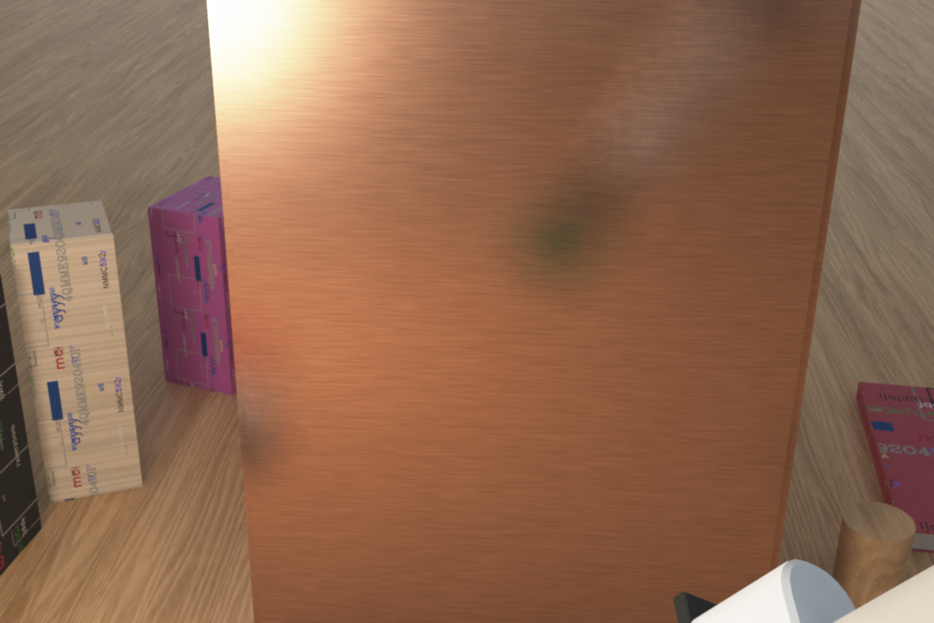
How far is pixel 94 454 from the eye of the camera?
881 millimetres

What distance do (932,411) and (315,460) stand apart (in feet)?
1.83

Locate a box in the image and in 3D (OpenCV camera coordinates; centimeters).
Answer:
(76, 348), at (-27.5, 2.6, 84.4)

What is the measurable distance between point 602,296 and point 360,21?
0.19 meters

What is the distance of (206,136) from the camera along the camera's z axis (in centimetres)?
174.9

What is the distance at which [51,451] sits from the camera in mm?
868

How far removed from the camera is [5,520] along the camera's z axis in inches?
31.70

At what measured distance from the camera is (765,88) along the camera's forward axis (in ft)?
1.95

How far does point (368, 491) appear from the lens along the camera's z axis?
70.6 centimetres

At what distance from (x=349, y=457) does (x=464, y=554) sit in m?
0.09

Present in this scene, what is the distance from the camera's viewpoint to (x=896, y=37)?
245.3cm

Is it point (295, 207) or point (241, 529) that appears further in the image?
point (241, 529)

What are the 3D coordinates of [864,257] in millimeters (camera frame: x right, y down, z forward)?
(447, -60, 1350)

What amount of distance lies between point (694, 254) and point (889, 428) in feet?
1.38

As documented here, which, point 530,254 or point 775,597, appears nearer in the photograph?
point 775,597

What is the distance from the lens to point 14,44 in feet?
7.49

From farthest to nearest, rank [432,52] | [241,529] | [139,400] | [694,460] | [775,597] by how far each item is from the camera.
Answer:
[139,400], [241,529], [694,460], [432,52], [775,597]

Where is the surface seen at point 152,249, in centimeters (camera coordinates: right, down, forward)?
(-26.4, -5.2, 100.7)
